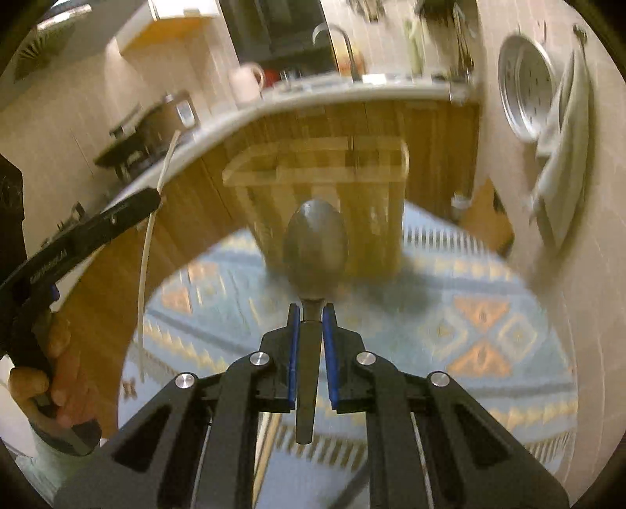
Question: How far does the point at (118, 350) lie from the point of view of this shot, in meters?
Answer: 0.488 m

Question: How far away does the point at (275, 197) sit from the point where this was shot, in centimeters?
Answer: 23.2 cm

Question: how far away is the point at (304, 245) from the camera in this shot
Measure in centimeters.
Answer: 11.0 cm

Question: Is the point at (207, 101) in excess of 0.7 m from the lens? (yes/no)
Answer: Yes

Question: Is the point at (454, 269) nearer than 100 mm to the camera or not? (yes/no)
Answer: No

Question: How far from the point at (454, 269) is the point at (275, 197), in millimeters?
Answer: 235 mm

